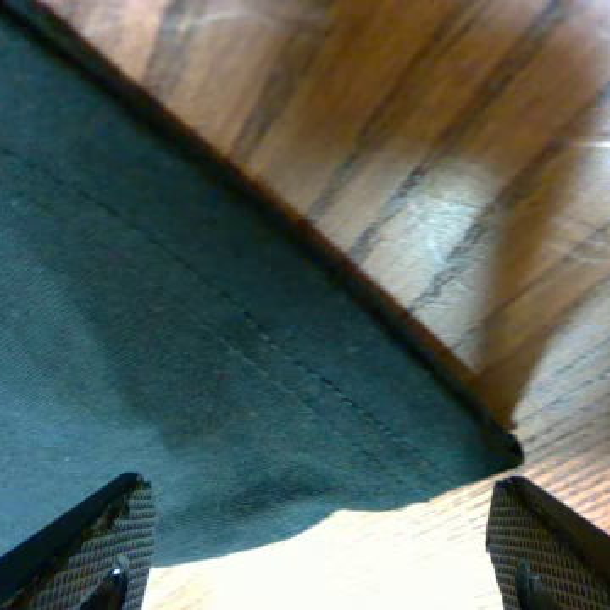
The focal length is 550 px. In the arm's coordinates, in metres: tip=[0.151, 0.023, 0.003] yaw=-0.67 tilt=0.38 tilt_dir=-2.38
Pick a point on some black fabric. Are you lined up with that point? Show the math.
Black fabric: pixel (63, 327)
Where the gripper would land: (323, 440)
Gap right in the image ≈ -0.043 m
Gap up in the image ≈ 0.026 m
Image right, in the arm's axes = (cos(yaw), sin(yaw)) = (cos(-0.67), sin(-0.67)) = (0.784, -0.621)
Image up, in the arm's axes = (-sin(yaw), cos(yaw)) = (0.621, 0.784)
Move = gap right × image right + gap up × image up = -0.043 × (0.784, -0.621) + 0.026 × (0.621, 0.784) = (-0.018, 0.047) m
Target = tip + move = (0.151, 0.023) + (-0.018, 0.047) = (0.133, 0.070) m
Distance to move = √((-0.018)² + 0.047²) = 0.050 m
Lined up (within 0.02 m)? 0.050 ≥ 0.02, so no
